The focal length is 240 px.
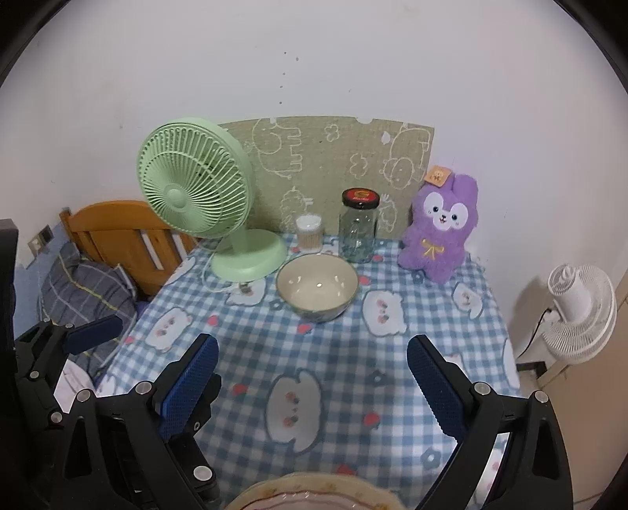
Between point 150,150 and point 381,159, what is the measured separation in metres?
0.42

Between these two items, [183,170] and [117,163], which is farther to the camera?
[117,163]

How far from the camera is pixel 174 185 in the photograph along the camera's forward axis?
0.951 feet

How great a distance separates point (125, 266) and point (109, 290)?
13.7 cm

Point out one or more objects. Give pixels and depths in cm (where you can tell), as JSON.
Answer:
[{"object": "white floor fan", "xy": [581, 314]}, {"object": "cream bowl", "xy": [317, 286], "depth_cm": 40.7}]

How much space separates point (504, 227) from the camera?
451 millimetres

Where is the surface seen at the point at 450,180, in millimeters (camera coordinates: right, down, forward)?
(268, -173, 390)

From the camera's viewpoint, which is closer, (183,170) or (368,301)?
(183,170)

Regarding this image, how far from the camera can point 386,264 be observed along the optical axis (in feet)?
1.61

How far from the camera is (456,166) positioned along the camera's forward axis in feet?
1.32

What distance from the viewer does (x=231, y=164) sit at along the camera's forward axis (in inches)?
11.37

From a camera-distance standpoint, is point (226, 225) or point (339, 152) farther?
point (339, 152)

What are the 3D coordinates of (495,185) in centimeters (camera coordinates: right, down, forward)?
(40.6, -18.7, 39.9)

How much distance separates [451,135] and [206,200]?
1.502ft

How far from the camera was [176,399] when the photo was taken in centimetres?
6.6

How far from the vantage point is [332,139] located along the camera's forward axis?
0.43 m

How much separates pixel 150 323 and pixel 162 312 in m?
0.04

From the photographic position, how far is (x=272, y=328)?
0.38m
